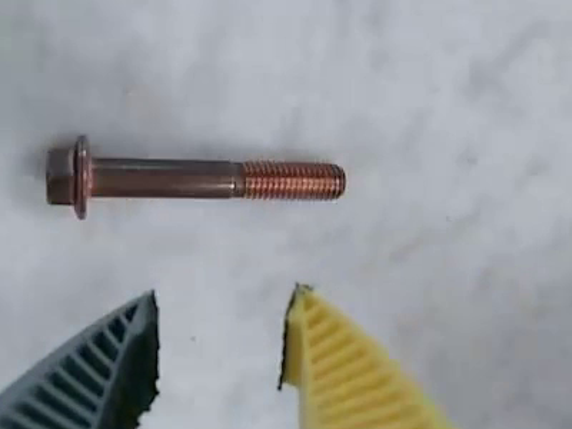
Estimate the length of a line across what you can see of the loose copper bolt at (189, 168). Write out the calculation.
True size ~ 7.0 cm
Opposite edges: (46, 180), (303, 160)
Size in the image = sqrt((303 - 46)**2 + (180 - 160)**2) = 258 px
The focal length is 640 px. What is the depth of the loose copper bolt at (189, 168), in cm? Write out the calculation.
Depth = focal length * true size / size in the image = 640 * 7.0 / 258 = 17.4 cm
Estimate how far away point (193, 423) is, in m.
0.19
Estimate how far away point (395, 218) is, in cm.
18.7
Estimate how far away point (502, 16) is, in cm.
18.0
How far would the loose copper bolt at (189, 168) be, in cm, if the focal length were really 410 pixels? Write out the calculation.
Depth = focal length * true size / size in the image = 410 * 7.0 / 258 = 11.1 cm
